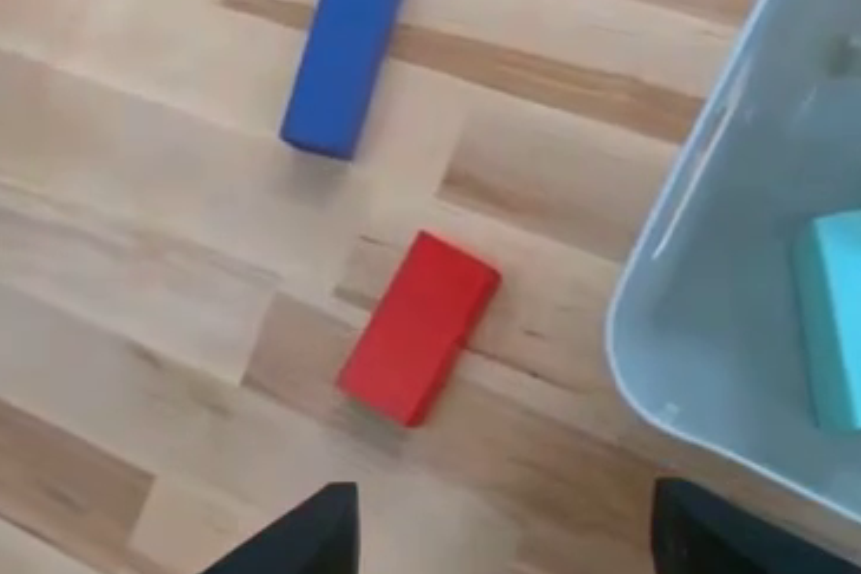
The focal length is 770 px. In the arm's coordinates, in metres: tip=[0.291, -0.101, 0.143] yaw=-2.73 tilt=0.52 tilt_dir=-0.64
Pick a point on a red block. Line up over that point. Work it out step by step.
Red block: pixel (397, 367)
Going straight down, the gripper lands at: (600, 477)
Gap right in the image ≈ -0.065 m
Gap up in the image ≈ 0.036 m
Image right, in the arm's axes = (cos(yaw), sin(yaw)) = (cos(-2.73), sin(-2.73)) = (-0.916, -0.400)
Image up, in the arm's axes = (-sin(yaw), cos(yaw)) = (0.400, -0.916)
Move = gap right × image right + gap up × image up = -0.065 × (-0.916, -0.400) + 0.036 × (0.400, -0.916) = (0.074, -0.007) m
Goal = tip + move = (0.291, -0.101) + (0.074, -0.007) = (0.365, -0.108) m
Distance to move = √(0.074² + (-0.007)²) = 0.074 m
Lined up before moving (within 0.02 m)? 0.074 ≥ 0.02, so no
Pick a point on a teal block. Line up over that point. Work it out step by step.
Teal block: pixel (843, 308)
Going straight down, the gripper lands at: (600, 477)
Gap right in the image ≈ 0.069 m
Gap up in the image ≈ 0.048 m
Image right, in the arm's axes = (cos(yaw), sin(yaw)) = (cos(-2.73), sin(-2.73)) = (-0.916, -0.400)
Image up, in the arm's axes = (-sin(yaw), cos(yaw)) = (0.400, -0.916)
Move = gap right × image right + gap up × image up = 0.069 × (-0.916, -0.400) + 0.048 × (0.400, -0.916) = (-0.044, -0.072) m
Goal = tip + move = (0.291, -0.101) + (-0.044, -0.072) = (0.247, -0.173) m
Distance to move = √((-0.044)² + (-0.072)²) = 0.084 m
Lined up before moving (within 0.02 m)? 0.084 ≥ 0.02, so no
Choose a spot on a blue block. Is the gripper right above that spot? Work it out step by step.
Blue block: pixel (350, 24)
Going straight down, the gripper lands at: (600, 477)
Gap right in the image ≈ -0.084 m
Gap up in the image ≈ 0.160 m
Image right, in the arm's axes = (cos(yaw), sin(yaw)) = (cos(-2.73), sin(-2.73)) = (-0.916, -0.400)
Image up, in the arm's axes = (-sin(yaw), cos(yaw)) = (0.400, -0.916)
Move = gap right × image right + gap up × image up = -0.084 × (-0.916, -0.400) + 0.160 × (0.400, -0.916) = (0.141, -0.113) m
Goal = tip + move = (0.291, -0.101) + (0.141, -0.113) = (0.432, -0.214) m
Distance to move = √(0.141² + (-0.113)²) = 0.181 m
Lined up (within 0.02 m)? 0.181 ≥ 0.02, so no
